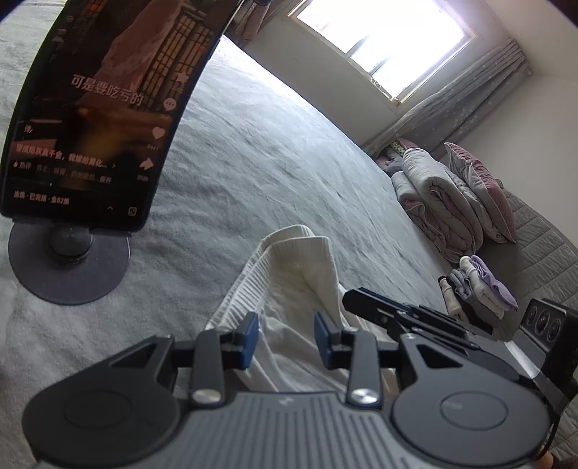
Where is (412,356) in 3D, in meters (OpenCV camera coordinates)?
(0.041, 0.033, 0.076)

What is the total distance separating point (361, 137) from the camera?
2423 millimetres

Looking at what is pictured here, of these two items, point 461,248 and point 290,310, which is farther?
point 461,248

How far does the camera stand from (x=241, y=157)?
1.156 feet

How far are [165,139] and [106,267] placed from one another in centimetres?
9.1

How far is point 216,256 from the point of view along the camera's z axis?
8.13 inches

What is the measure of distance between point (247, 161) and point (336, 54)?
247.5cm

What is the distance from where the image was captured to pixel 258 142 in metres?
0.43

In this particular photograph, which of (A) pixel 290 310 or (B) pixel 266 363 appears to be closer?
(B) pixel 266 363

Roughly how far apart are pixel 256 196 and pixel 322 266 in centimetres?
13.1

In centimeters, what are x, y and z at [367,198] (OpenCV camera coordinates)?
(23.4, -15.5, 73.1)

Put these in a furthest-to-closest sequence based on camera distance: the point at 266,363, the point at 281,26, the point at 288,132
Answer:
the point at 281,26, the point at 288,132, the point at 266,363

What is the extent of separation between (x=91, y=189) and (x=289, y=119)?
0.72 meters

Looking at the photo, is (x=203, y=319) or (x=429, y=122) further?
(x=429, y=122)

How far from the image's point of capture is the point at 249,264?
21.8 centimetres

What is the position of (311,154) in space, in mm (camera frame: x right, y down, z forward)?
(63, -235, 610)

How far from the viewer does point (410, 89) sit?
2128 millimetres

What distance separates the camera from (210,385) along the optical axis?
63 millimetres

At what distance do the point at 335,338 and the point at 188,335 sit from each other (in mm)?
93

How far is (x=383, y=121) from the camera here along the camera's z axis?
230.1 cm

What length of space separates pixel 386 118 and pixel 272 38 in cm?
135.9

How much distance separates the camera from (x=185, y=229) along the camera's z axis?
0.20m

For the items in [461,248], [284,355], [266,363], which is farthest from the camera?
[461,248]
